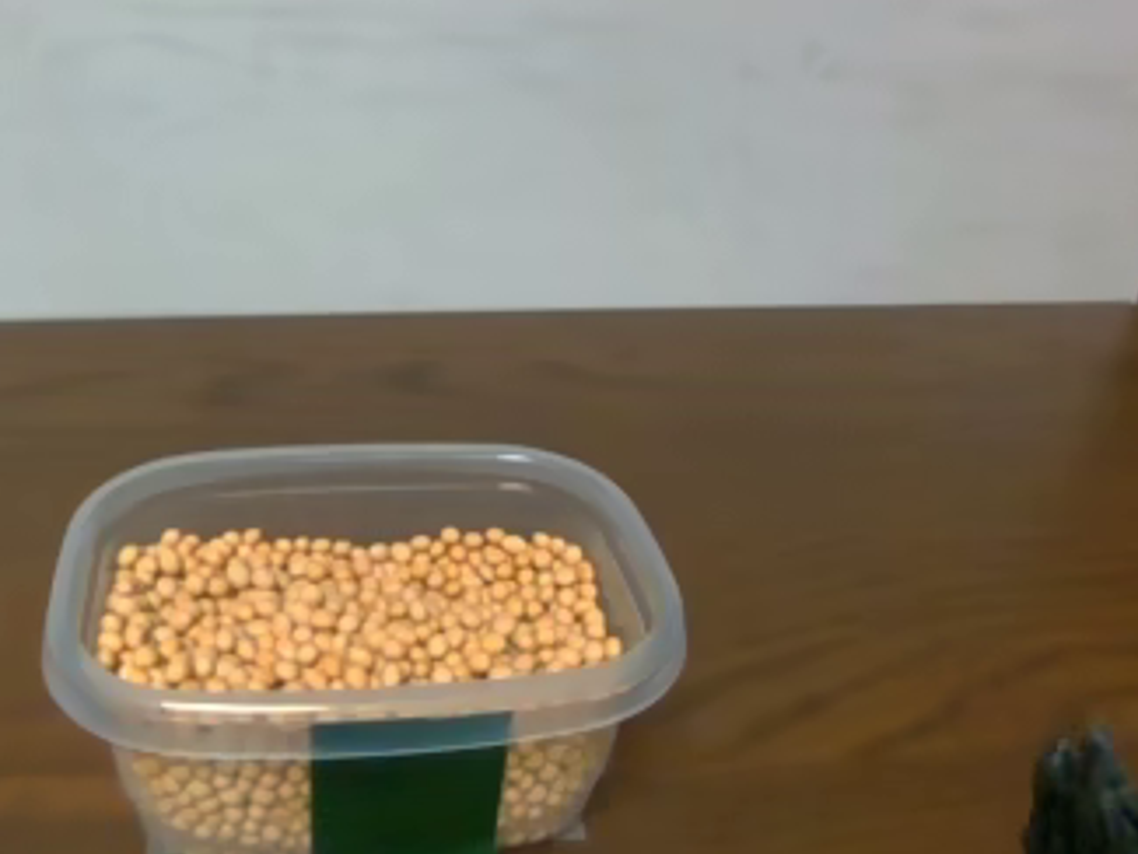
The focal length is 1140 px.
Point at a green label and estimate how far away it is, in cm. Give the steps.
Location: (397, 806)
Endpoints: (311, 788), (500, 800)
Size in pixels = sqrt((500 - 311)^2 + (800 - 788)^2) = 189 px
True size ≈ 4.6 cm
Depth = focal length * true size / size in pixels = 1140 * 4.6 / 189 = 27.7 cm
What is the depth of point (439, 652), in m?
0.295
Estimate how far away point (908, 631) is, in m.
0.409
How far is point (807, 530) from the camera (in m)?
0.463
